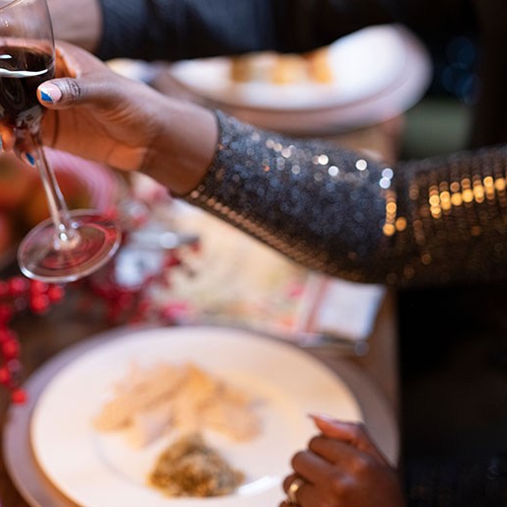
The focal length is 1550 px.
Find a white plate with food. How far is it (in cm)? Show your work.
Location: (314, 83)
Opposite edges: (156, 85), (430, 75)
Span in the image = sqrt((430 - 156)^2 + (85 - 75)^2) = 274 px
Physical span ≈ 30.6 cm
Depth = focal length * physical span / span in the image = 1550 * 30.6 / 274 = 173.1 cm
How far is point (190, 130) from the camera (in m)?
1.158
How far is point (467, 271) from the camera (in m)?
1.309
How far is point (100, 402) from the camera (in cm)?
123.6
